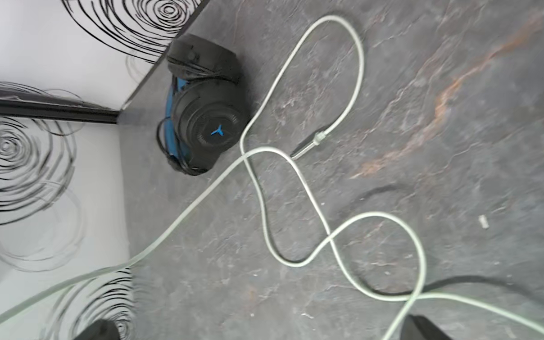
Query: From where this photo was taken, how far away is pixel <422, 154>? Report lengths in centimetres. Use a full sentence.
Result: In this image, the depth of pixel <422, 154> is roughly 26.0 cm.
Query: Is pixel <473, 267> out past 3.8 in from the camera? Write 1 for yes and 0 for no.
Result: 1
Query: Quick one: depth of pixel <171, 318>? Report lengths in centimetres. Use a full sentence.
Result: In this image, the depth of pixel <171, 318> is roughly 59.7 cm.
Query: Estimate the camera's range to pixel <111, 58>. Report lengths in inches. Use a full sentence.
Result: The depth of pixel <111, 58> is 26.1 in.
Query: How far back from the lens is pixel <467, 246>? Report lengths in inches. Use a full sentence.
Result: Pixel <467, 246> lies at roughly 9.4 in from the camera.
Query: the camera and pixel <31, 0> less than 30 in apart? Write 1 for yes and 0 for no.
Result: 1
